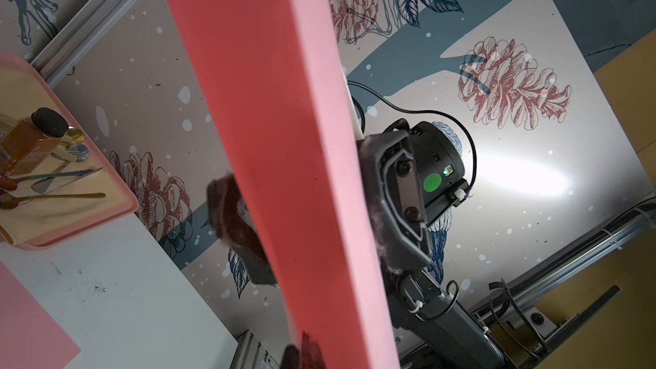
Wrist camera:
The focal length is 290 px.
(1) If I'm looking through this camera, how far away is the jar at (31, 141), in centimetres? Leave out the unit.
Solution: 42.1
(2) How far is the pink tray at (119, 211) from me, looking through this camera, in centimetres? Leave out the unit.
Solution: 58.9
